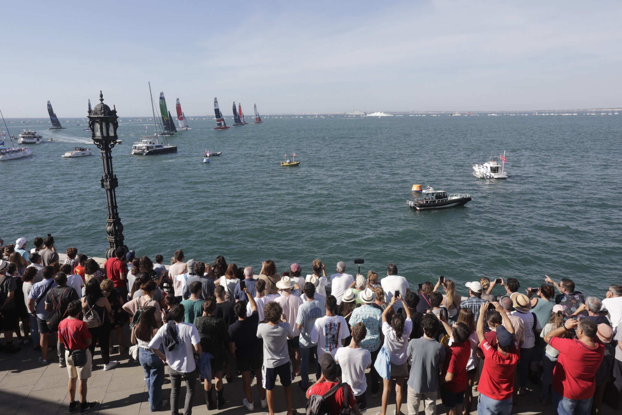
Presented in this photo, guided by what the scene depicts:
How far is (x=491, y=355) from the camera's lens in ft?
14.5

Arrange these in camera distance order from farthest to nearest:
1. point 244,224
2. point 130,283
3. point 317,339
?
point 244,224, point 130,283, point 317,339

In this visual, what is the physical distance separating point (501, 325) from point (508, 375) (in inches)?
23.3

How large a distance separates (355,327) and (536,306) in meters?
3.35

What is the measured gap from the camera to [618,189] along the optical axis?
41594mm

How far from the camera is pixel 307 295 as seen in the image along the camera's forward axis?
18.2ft

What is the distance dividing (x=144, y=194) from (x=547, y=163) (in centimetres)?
6023

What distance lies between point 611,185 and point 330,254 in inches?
1575

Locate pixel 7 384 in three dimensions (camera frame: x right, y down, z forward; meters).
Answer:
(-4.70, 2.73, 5.77)

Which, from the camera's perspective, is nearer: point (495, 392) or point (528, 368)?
point (495, 392)

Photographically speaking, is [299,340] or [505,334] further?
[299,340]

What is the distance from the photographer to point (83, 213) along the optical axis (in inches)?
1325

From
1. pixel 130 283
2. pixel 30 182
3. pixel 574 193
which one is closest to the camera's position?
pixel 130 283

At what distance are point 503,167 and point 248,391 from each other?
60.1 m

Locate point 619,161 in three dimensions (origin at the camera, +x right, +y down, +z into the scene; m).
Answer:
(50.71, -7.54, 61.22)

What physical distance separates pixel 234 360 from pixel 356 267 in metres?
15.3

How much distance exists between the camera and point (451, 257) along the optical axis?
77.0 ft

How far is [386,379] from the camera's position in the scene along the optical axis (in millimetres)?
4984

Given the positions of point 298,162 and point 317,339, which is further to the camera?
point 298,162

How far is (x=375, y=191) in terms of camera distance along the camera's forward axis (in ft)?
136

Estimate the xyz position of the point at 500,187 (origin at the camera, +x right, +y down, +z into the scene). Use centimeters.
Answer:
(2182, -233, 4288)

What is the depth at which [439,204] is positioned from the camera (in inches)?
1314

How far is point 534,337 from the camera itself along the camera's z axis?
5441 mm
